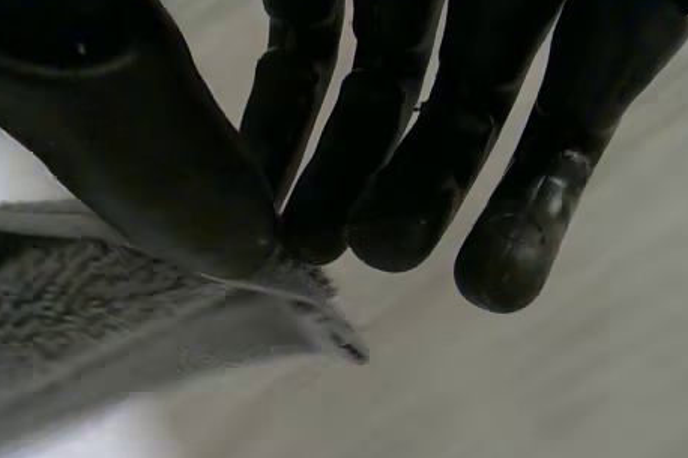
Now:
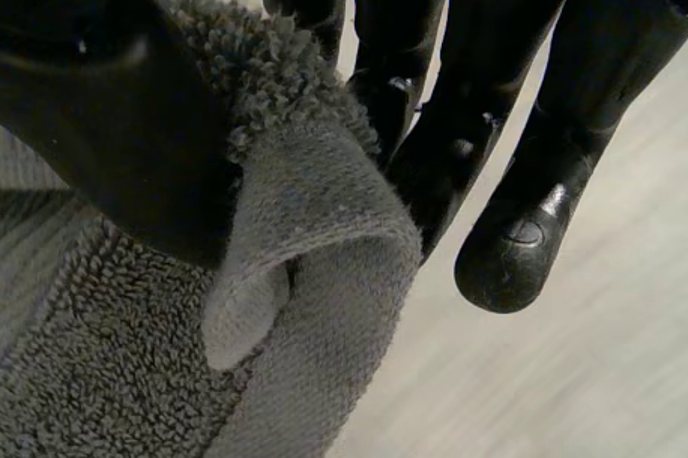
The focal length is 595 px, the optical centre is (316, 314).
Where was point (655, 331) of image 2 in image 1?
out of view
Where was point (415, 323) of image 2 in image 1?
out of view
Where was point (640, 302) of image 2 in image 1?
out of view
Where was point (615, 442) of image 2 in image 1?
out of view
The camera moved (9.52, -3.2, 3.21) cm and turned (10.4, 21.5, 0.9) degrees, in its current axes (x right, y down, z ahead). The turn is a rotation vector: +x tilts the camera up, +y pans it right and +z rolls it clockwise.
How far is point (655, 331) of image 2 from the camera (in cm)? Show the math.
In image 1: out of view, so can't triangulate
Depth ≈ 61.0 cm
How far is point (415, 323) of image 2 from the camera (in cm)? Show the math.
In image 1: out of view, so can't triangulate
Depth ≈ 61.8 cm
